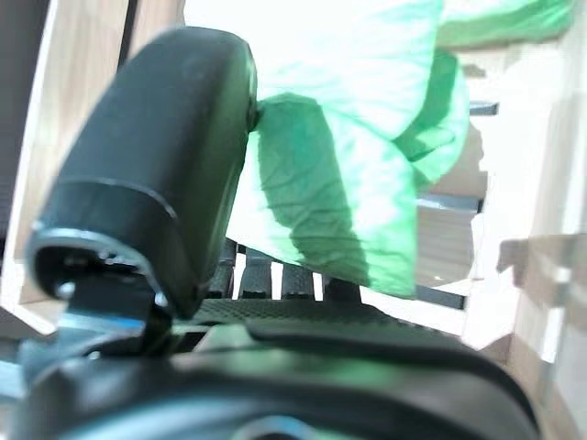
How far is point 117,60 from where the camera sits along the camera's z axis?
201 mm

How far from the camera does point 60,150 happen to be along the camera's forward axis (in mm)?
184

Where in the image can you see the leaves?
(348, 165)
